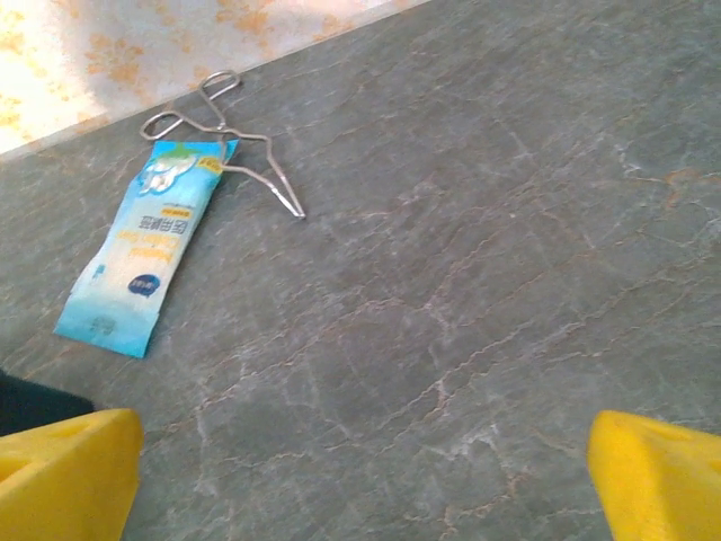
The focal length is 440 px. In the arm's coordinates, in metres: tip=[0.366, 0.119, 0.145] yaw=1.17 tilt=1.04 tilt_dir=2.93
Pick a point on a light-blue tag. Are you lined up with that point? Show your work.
Light-blue tag: at (145, 265)
Spot straight below the gripper: (453, 490)
Error right in the picture ≈ -0.197 m
Error up in the picture ≈ 0.145 m
Picture right, in the arm's axes = (cos(yaw), sin(yaw)) = (cos(1.17), sin(1.17)) = (0.390, 0.921)
Picture up, in the arm's axes = (-sin(yaw), cos(yaw)) = (-0.921, 0.390)
Move = error right × picture right + error up × picture up = -0.197 × (0.390, 0.921) + 0.145 × (-0.921, 0.390) = (-0.210, -0.125) m
Target = tip + move = (0.366, 0.119) + (-0.210, -0.125) = (0.156, -0.006) m
Distance to move = √((-0.210)² + (-0.125)²) = 0.244 m
Lined up (within 0.02 m)? 0.244 ≥ 0.02, so no
